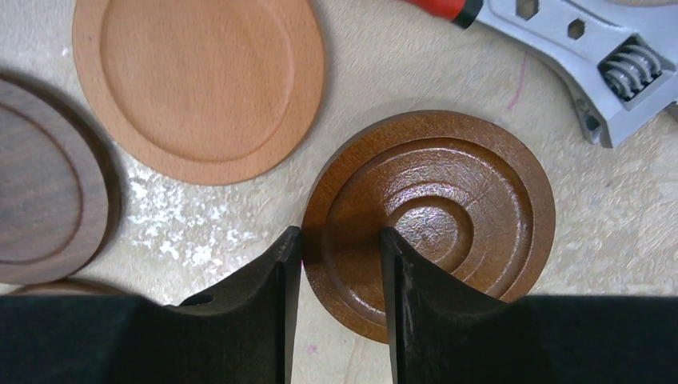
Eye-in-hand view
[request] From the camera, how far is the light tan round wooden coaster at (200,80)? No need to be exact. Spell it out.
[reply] thirteen centimetres
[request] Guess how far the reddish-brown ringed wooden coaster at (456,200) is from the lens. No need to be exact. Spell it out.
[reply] fifteen centimetres
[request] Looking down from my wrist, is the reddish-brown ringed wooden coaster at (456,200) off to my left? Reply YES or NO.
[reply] NO
